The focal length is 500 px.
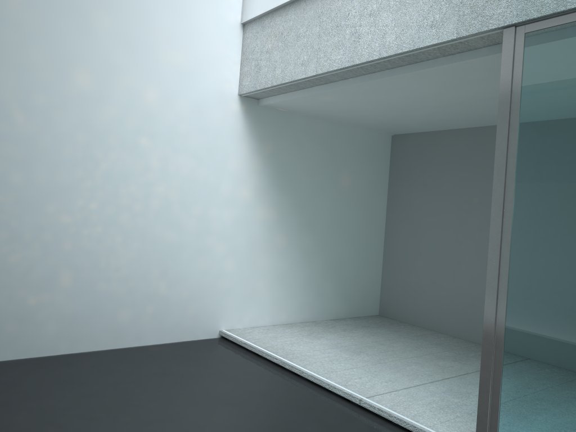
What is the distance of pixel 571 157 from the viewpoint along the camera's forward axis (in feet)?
7.00

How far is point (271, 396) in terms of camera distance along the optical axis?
305 centimetres

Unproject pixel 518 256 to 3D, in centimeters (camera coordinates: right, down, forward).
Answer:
(106, 26, 228)

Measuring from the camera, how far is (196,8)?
13.4ft

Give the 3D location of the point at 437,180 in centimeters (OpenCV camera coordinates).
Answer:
(151, -18, 502)

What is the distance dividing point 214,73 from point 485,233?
9.25 ft

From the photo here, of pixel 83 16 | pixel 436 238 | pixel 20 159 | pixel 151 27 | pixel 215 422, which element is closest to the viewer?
pixel 215 422

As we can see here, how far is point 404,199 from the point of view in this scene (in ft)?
17.5

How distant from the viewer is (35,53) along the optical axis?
3.37 metres

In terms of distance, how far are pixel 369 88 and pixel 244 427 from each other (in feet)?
7.74

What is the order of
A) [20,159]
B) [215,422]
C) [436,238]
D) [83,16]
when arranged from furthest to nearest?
[436,238] > [83,16] > [20,159] > [215,422]

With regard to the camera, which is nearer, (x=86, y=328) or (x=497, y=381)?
(x=497, y=381)

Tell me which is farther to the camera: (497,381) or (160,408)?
(160,408)

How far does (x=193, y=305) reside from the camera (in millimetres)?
4146

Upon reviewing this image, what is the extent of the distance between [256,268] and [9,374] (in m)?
2.08

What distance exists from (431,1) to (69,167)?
2.61m

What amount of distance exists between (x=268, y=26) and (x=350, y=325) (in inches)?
113

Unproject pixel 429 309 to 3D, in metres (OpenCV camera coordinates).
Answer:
(1.42, 1.11, 4.99)

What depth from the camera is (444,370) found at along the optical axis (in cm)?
364

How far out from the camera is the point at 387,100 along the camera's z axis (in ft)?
12.9

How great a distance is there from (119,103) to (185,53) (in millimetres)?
709

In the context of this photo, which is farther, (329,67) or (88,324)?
(88,324)

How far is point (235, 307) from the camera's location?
4.39 meters
